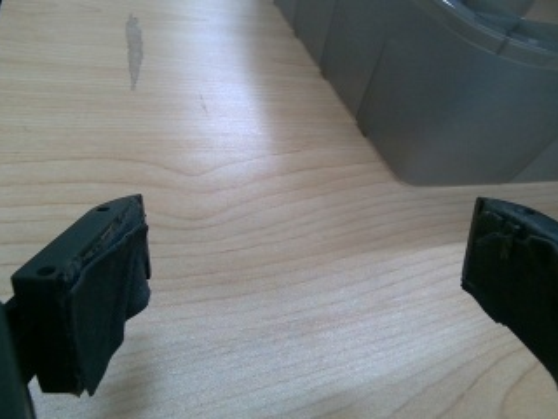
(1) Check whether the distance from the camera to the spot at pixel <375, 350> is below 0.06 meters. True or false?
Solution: False.
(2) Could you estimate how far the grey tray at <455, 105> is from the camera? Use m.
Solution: About 0.157 meters from the camera.
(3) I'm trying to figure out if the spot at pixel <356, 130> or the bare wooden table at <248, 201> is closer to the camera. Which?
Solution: The bare wooden table at <248, 201> is closer.
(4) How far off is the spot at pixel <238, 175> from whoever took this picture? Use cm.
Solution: Somewhere near 17.0 centimeters.
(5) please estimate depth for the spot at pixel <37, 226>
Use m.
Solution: Roughly 0.129 meters from the viewpoint.
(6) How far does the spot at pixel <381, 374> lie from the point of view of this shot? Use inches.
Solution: About 4.9 inches.
